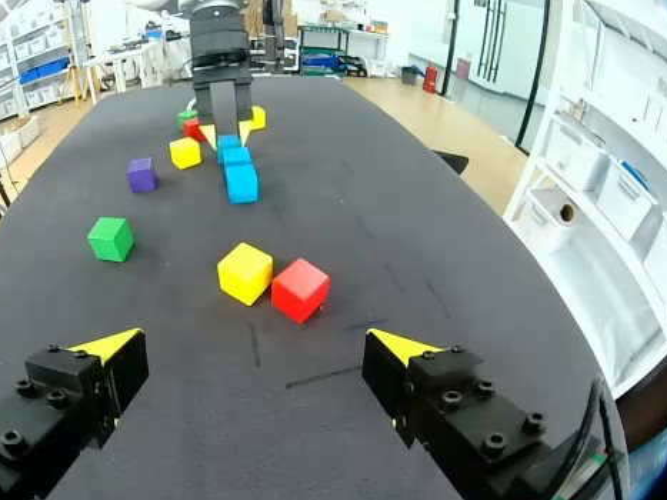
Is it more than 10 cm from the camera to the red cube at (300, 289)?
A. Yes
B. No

A

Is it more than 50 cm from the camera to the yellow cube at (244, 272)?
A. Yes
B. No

B

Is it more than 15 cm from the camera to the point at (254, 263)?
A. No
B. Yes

B

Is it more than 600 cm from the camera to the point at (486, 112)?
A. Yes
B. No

B

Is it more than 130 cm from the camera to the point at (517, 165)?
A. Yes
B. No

A

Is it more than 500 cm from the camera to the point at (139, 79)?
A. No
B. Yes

A

